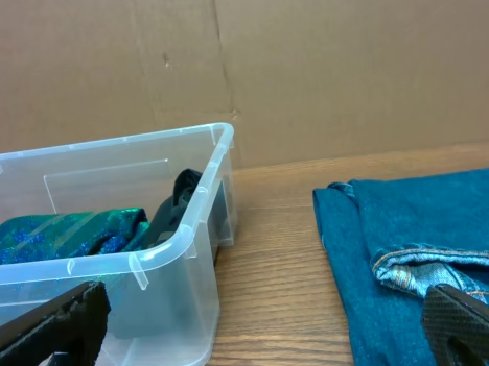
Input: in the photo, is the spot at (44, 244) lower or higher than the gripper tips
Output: higher
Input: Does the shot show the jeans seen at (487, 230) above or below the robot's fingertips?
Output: above
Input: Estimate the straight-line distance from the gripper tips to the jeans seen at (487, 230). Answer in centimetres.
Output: 30.1 cm
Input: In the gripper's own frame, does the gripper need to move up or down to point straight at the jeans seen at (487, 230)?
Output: down
